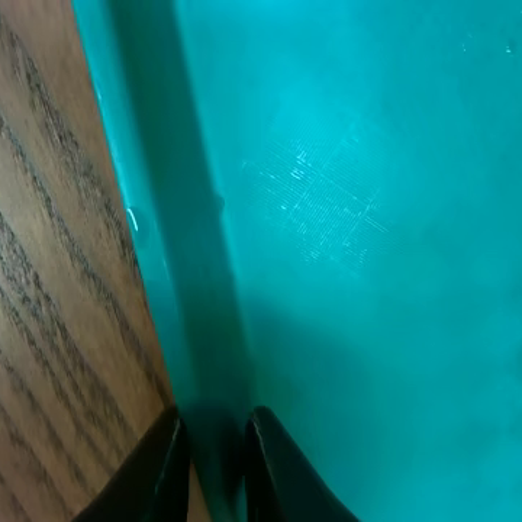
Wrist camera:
How should I move, left or right, to get my gripper in line with the teal tray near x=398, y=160? Reply in plain English.
Answer: I'd say right.
What's the remaining forward stroke to the teal tray? (Unit: millimeters) Reply in plain English.
Answer: I'd say 21 millimeters.
How much higher or lower than the tool line is the teal tray, as seen by the wrist camera? (Unit: millimeters) Reply in plain English.
Answer: 50 millimeters up in the tool frame.
